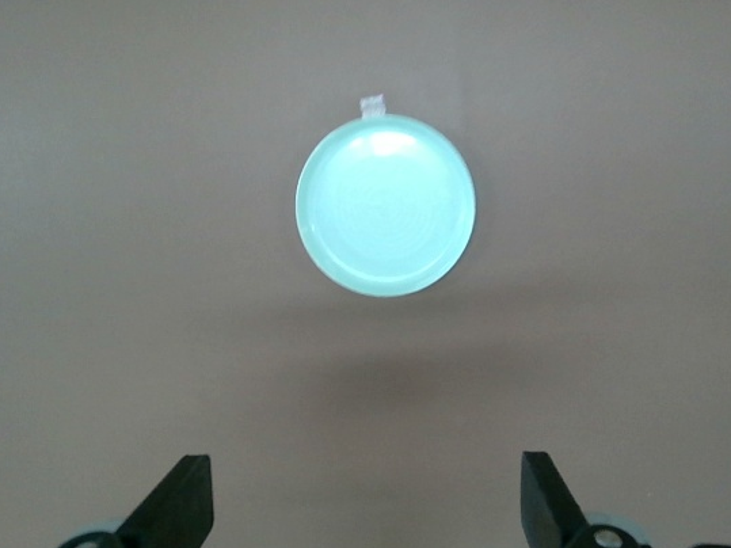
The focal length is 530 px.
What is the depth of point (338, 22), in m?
0.528
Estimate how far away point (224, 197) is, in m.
0.557
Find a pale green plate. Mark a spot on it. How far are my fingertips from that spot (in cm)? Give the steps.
Where the fingertips would meet: at (367, 465), depth ≈ 16.4 cm
Pale green plate: at (387, 209), depth ≈ 55.1 cm
Forward = object depth - fingertip depth = 55.1 - 16.4 = 38.7 cm
Right of the fingertips ≈ -0.3 cm
Down from the fingertips ≈ -12.1 cm
Distance = √(forward² + right² + down²) = √(38.7² + (-0.3)² + (-12.1)²) = 40.5 cm
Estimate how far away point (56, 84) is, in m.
0.545
